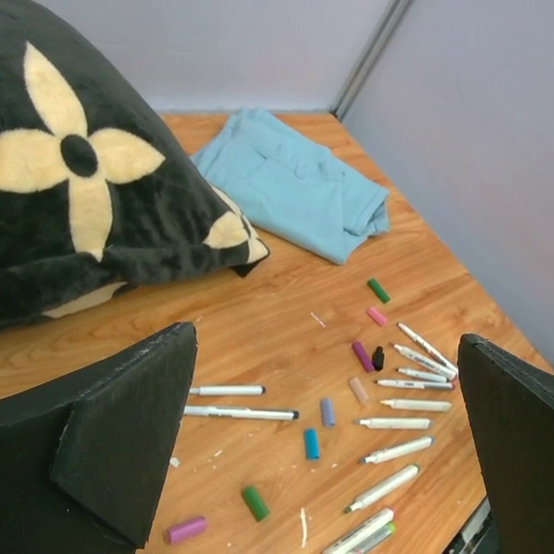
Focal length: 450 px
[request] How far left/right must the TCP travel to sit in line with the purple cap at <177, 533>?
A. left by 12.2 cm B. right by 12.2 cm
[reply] A.
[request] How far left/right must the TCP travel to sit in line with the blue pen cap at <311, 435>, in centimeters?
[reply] Left by 1.8 cm.
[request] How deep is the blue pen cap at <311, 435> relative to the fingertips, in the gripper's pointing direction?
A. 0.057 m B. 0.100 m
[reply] B.
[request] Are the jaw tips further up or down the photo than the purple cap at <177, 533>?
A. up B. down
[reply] A.
